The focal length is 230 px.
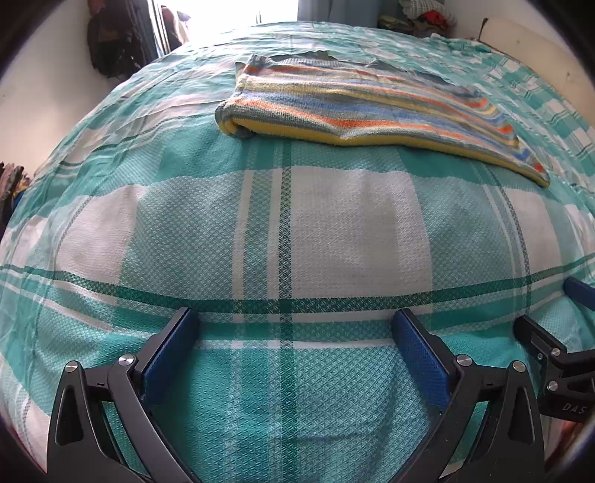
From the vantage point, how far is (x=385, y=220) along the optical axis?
108 mm

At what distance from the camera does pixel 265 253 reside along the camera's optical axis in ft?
0.33

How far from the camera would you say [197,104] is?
197 millimetres

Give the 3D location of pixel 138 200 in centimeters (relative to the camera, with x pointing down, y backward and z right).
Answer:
(-3.0, -12.0, -10.0)

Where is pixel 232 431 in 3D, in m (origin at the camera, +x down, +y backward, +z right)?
(0.068, -0.062, -0.023)

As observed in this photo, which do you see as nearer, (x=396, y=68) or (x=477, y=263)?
(x=477, y=263)

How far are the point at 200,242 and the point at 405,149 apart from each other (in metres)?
0.14

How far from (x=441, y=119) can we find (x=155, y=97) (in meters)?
0.36

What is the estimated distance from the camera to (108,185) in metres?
0.14

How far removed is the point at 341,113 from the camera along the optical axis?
0.16 m

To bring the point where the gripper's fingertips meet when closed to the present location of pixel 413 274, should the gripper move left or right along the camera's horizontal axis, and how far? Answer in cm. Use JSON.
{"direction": "right", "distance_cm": 5.5}

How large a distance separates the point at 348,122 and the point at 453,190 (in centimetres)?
8.9

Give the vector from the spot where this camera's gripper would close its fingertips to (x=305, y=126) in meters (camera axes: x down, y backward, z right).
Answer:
(-0.111, -0.003, 0.007)

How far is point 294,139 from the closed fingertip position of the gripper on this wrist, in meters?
0.10

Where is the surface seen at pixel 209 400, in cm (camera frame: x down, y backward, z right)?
(6.0, -7.0, -3.3)

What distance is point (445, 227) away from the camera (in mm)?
104

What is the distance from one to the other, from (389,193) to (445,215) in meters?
0.04

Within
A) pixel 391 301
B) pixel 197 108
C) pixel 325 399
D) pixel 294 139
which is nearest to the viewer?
pixel 325 399

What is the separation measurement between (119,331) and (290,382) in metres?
0.08

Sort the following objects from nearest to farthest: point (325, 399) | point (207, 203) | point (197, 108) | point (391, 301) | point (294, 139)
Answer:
point (325, 399) → point (391, 301) → point (207, 203) → point (294, 139) → point (197, 108)

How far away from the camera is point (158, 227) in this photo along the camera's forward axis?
0.11m

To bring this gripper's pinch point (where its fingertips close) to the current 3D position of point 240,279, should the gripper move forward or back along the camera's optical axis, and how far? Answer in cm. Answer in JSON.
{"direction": "back", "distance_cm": 3.5}

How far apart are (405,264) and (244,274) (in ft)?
0.24

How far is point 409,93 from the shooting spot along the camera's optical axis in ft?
0.62

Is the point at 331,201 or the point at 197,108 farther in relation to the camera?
the point at 197,108

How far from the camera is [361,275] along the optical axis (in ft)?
0.31
